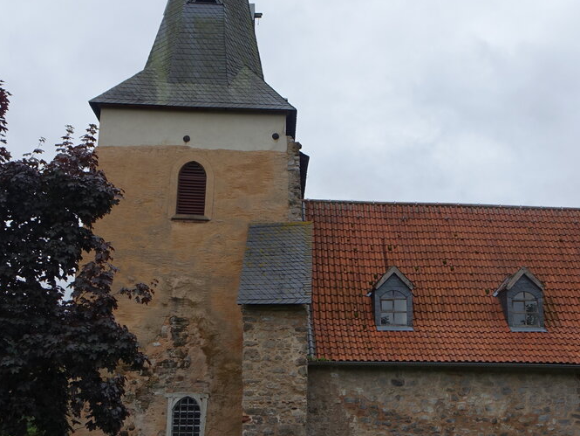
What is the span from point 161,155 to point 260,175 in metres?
2.41

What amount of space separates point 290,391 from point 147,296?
597 cm

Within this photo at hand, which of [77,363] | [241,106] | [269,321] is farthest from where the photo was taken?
[241,106]

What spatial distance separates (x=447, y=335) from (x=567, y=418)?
302 centimetres

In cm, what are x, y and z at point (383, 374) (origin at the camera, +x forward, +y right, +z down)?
(1644, 198, 330)

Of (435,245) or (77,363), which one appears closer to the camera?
(77,363)

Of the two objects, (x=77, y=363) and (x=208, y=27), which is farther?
(x=208, y=27)

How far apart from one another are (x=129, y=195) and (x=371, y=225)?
614cm

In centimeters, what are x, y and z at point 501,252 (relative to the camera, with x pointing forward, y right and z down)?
(1925, 530, 87)

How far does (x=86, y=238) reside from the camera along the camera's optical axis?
1022cm

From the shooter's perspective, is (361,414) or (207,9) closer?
(361,414)

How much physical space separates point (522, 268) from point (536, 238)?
2422 millimetres

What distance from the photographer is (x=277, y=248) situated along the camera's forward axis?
17.5 meters

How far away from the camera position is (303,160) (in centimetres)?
2180

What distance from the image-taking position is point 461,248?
1939 centimetres

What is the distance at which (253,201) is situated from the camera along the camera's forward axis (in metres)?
18.6

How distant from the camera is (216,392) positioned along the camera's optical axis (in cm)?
1733

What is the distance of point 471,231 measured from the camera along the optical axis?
65.4 feet

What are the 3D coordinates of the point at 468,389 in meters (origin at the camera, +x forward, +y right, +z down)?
(16.40, 3.80, 3.63)

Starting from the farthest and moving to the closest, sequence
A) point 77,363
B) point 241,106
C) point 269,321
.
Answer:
point 241,106 > point 269,321 > point 77,363

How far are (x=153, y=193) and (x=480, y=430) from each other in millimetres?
9089

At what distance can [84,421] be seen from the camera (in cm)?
1702

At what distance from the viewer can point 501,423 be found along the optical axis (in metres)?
16.3
